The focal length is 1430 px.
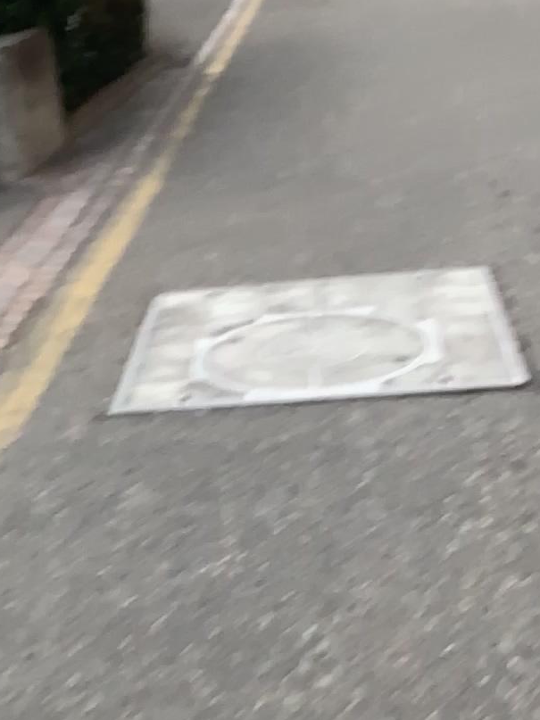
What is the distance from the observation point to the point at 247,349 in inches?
164

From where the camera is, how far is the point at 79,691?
2605 mm

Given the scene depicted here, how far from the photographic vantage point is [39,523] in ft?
10.7

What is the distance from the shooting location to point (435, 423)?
359 centimetres

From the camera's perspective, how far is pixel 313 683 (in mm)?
2551

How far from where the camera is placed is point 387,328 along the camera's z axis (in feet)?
13.8

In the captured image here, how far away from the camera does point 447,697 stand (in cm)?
248

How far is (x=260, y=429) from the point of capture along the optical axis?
3636 mm
